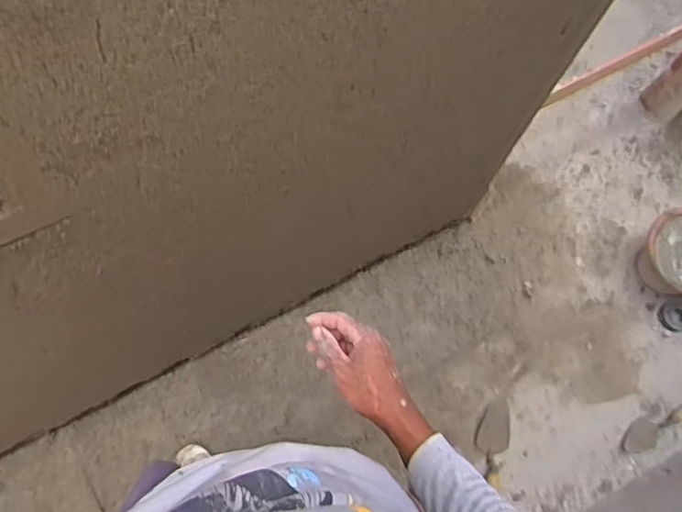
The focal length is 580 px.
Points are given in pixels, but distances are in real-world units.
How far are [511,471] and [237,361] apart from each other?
0.75m

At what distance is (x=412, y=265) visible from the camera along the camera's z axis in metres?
1.63

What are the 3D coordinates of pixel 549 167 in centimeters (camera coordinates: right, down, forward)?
(66.0, -28.1, 185.4)

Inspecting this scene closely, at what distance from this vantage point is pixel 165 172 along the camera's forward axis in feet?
2.12

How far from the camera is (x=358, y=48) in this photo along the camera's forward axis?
2.068 feet

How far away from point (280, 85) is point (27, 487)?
48.86 inches

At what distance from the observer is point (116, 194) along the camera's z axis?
63.4cm

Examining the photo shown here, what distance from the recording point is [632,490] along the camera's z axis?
1.44 metres

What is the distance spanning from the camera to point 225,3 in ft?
1.56

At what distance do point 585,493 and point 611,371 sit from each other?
34.0 cm

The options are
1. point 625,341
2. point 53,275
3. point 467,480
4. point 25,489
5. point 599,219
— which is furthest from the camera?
point 599,219

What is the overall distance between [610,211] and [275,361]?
1136 mm

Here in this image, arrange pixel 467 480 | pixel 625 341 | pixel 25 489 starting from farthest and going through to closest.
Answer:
pixel 625 341, pixel 25 489, pixel 467 480

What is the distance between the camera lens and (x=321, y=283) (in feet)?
4.69

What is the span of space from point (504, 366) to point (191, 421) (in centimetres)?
85.1

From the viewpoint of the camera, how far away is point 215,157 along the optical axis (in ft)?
2.22

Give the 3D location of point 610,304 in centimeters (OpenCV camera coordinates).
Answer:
(78.2, 14.0, 170.1)

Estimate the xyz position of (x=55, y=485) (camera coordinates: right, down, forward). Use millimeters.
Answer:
(-689, 554, 1370)

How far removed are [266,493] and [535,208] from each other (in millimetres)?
1541

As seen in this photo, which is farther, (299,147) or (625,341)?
(625,341)

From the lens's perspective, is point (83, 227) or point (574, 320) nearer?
point (83, 227)

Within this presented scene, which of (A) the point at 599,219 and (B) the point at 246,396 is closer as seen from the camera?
(B) the point at 246,396

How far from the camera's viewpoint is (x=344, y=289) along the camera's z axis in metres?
1.58
